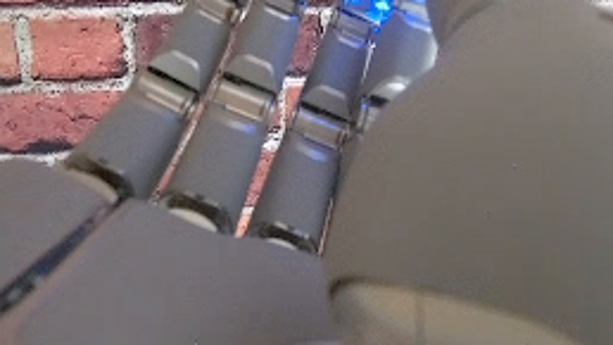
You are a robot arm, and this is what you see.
- Judging by depth only, is the spot at (345,120) nearer to the viewer than the spot at (91,32)? Yes or no?
- yes
- Compare the spot at (312,113) with the spot at (77,122): which one is closer to the camera? Reply in plain English.
- Comparing how far the spot at (312,113) and the spot at (77,122) are from the camera, the nearer is the spot at (312,113).
- What is the direct line distance between the spot at (77,122) and the spot at (79,108)? Reply in plain English.
- The actual distance between the spot at (77,122) and the spot at (79,108) is close to 0.6 inches.
- Under 32 inches from the camera, the spot at (55,134)? Yes or no?
- yes
- what depth is the spot at (112,55) at
Reply in plain English.
- The camera is separated from the spot at (112,55) by 20.1 inches.
- For this image, determine the depth of the spot at (79,108). Reply in plain English.
- From the lens, the spot at (79,108) is about 20.9 inches away.
- Distance from the spot at (91,32) to the spot at (312,113)? Reply in plain English.
- Measured in 3D, the distance from the spot at (312,113) to the spot at (91,32) is 17.4 inches.
